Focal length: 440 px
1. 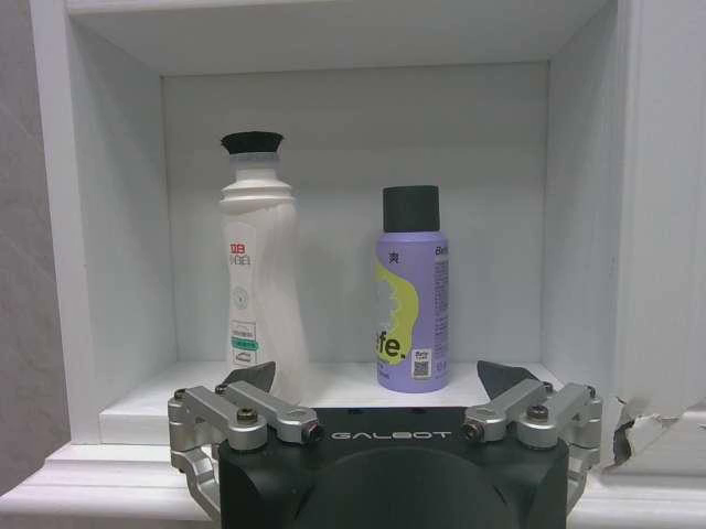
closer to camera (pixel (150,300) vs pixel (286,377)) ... Pixel (286,377)
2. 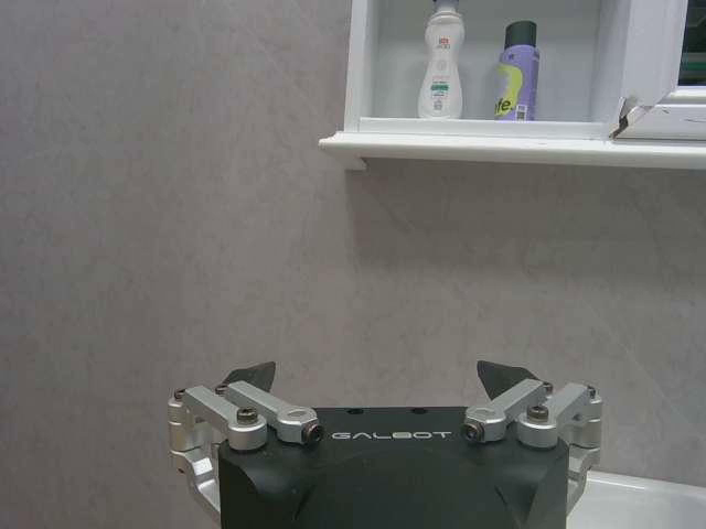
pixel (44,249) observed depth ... 26.4 inches
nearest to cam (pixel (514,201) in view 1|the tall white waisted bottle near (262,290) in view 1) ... The tall white waisted bottle near (262,290) in view 1
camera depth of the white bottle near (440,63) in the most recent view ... 18.5 inches
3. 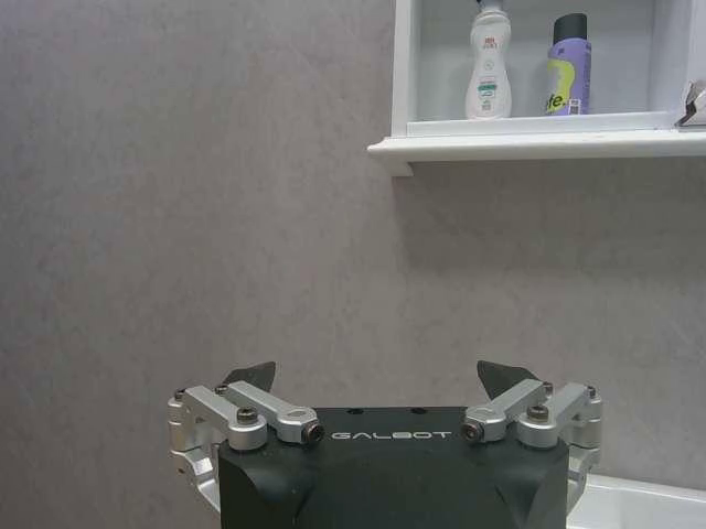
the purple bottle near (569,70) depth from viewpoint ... 18.1 inches
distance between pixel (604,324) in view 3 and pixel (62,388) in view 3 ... 33.8 inches
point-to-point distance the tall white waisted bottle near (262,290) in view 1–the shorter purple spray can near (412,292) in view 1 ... 3.3 inches
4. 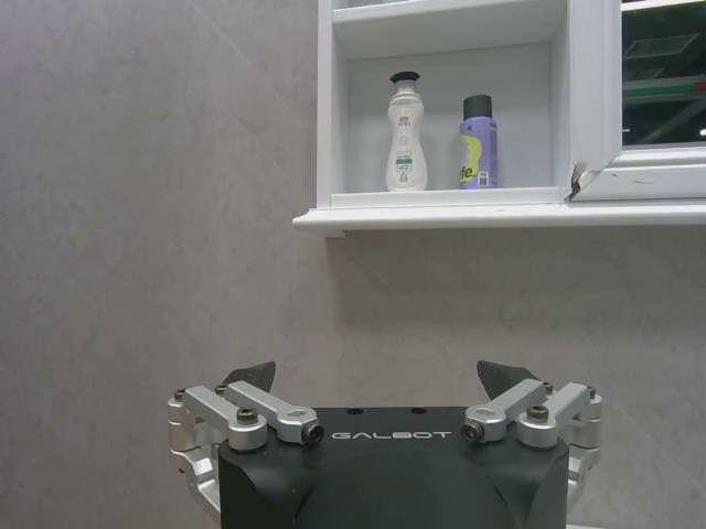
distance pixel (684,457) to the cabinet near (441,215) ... 15.9 inches
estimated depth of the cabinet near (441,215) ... 18.0 inches
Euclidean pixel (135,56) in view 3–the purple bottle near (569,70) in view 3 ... 25.1 inches
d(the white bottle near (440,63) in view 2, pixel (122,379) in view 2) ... 24.8 inches
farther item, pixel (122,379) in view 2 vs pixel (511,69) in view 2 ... Pixel (122,379) in view 2
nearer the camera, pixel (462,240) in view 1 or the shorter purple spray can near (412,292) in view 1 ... The shorter purple spray can near (412,292) in view 1
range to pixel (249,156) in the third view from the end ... 23.7 inches
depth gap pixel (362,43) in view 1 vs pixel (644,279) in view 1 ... 2.6 inches
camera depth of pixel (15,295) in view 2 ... 27.0 inches
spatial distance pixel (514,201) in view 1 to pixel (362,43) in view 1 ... 5.5 inches
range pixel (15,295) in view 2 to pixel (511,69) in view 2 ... 31.5 inches
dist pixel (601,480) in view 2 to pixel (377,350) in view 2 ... 12.1 inches
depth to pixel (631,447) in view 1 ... 7.7 inches
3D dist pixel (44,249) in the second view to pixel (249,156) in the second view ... 14.7 inches
